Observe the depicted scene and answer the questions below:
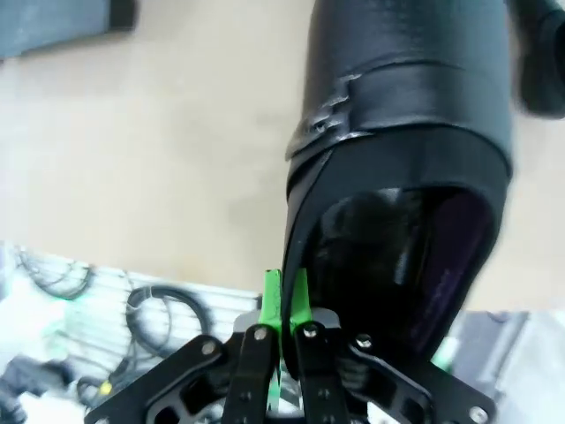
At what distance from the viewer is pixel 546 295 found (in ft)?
1.250

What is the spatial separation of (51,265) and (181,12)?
574 mm

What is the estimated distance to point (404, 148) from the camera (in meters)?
0.082

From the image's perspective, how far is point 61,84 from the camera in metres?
0.333

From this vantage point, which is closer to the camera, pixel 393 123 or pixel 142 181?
pixel 393 123

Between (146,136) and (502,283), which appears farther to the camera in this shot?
(502,283)

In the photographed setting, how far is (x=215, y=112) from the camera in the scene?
13.42 inches

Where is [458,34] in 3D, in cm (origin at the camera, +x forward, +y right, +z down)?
(8.0, 5.7, -6.0)

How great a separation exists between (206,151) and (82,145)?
177mm

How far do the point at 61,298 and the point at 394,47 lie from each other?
2.458 ft

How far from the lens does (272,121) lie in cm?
34.2

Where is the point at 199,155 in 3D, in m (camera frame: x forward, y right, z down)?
(0.355, -0.097, -0.074)

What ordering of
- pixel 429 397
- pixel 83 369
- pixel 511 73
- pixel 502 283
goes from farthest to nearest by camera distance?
pixel 83 369 → pixel 502 283 → pixel 511 73 → pixel 429 397

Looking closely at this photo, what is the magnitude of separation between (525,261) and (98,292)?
2.528 feet

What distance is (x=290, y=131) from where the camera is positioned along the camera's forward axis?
1.127 ft

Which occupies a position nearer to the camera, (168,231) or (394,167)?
(394,167)

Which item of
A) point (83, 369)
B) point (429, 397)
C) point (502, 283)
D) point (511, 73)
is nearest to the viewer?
point (429, 397)

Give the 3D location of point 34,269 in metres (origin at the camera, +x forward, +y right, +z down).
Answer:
(0.562, -0.561, 0.112)

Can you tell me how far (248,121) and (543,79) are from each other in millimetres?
350

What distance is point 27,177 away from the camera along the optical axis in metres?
0.370

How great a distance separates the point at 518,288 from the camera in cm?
38.0

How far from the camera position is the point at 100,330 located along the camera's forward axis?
0.600 metres

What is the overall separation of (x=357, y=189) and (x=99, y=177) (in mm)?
381
